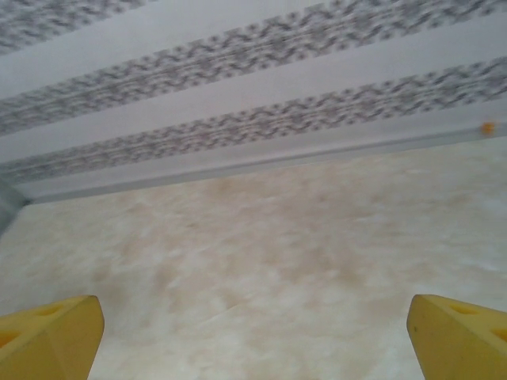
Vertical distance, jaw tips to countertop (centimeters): 29.6
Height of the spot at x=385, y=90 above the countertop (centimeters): 9.0
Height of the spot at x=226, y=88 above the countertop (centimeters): 15.3
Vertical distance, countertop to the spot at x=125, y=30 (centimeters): 28.0
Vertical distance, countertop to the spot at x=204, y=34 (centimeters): 24.2
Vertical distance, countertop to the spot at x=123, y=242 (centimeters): 0.0
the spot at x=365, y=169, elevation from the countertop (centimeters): 0.0
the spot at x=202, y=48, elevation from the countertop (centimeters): 22.4
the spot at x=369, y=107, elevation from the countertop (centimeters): 6.3
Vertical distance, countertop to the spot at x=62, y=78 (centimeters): 24.3
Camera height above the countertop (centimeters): 38.4
